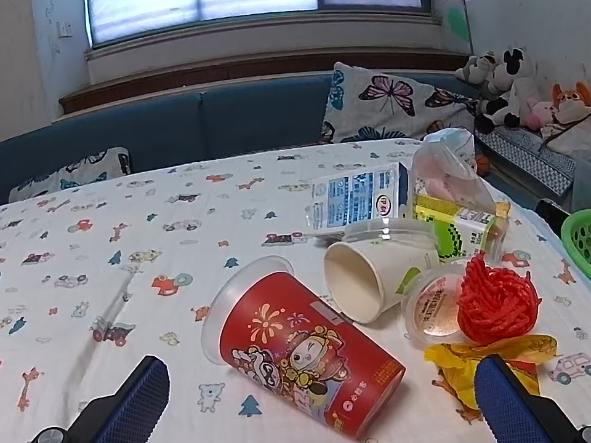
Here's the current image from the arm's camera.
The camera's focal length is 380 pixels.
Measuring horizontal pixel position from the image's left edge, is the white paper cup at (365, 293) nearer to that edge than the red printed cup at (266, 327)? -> no
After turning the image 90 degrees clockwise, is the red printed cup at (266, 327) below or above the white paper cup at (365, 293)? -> above
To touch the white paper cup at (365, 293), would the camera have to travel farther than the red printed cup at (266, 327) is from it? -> yes
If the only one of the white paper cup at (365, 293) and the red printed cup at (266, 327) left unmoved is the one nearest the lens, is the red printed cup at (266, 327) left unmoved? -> yes
